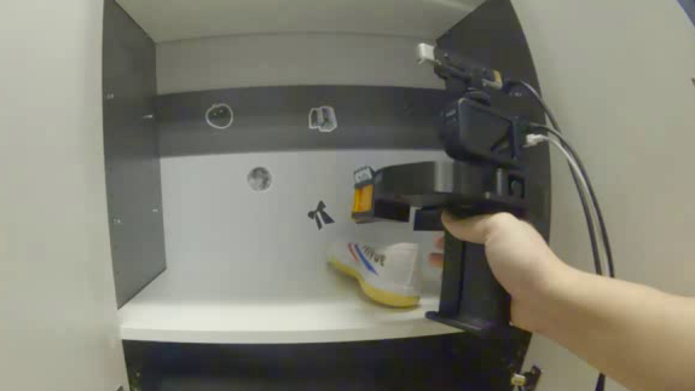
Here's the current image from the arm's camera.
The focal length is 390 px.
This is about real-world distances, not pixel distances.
[INFO] the spot at pixel x=156, y=86 → the spot at pixel x=401, y=161 length: 44.2 cm
[INFO] depth at the spot at pixel x=156, y=86: 57.5 cm
[INFO] which farther the spot at pixel x=322, y=257 vs the spot at pixel x=21, y=213: the spot at pixel x=322, y=257
[INFO] deeper object, the spot at pixel x=61, y=194 vs the spot at pixel x=401, y=161: the spot at pixel x=401, y=161
[INFO] depth reading for the spot at pixel x=254, y=264: 62.7 cm
[INFO] the spot at pixel x=38, y=362 distance to camera: 17.4 cm
[INFO] 3D distance between the spot at pixel x=38, y=362 and the spot at pixel x=21, y=213: 12.2 cm
